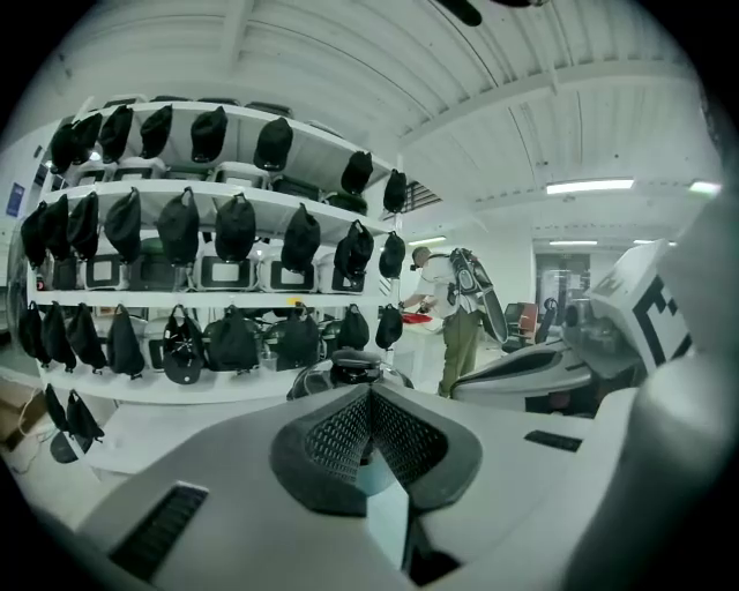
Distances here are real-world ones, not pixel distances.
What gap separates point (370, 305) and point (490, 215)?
12.864 feet

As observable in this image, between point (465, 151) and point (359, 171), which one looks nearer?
point (359, 171)

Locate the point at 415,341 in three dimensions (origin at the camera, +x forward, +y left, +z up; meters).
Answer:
(1.457, -0.406, -0.378)

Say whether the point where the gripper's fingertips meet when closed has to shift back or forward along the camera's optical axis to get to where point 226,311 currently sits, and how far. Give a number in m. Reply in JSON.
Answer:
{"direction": "forward", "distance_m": 0.425}

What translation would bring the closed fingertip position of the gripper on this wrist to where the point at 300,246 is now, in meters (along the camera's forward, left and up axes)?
(0.509, 0.261, 0.246)

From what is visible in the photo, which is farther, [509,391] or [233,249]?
[233,249]

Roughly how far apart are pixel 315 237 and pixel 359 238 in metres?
0.24

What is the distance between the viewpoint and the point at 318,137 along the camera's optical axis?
2.251 ft

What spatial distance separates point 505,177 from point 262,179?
314.1cm

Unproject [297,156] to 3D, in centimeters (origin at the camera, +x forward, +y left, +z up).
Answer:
(83.5, 42.3, 84.7)

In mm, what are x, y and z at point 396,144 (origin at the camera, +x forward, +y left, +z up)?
(1638, -332, 1782)

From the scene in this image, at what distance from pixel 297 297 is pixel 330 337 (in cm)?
36.2

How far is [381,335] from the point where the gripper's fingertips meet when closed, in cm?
86.6

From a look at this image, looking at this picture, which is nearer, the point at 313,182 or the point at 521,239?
the point at 313,182

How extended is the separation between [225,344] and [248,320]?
1.157 ft

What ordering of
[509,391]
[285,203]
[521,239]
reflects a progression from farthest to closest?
[521,239]
[285,203]
[509,391]

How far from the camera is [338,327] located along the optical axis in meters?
1.00

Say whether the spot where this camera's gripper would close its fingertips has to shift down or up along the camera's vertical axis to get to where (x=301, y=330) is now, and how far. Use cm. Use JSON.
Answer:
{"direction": "down", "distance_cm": 7.7}

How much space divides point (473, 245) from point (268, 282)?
15.028 ft

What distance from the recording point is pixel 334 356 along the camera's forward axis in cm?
32.2

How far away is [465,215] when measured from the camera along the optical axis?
3175mm

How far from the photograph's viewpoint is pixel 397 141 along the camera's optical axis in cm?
164.0

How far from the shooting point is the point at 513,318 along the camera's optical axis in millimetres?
2871

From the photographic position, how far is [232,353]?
48.5 cm

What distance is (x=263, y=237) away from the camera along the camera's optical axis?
3.656ft

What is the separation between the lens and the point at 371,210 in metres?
1.21

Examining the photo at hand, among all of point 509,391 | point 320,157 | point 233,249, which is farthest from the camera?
point 320,157
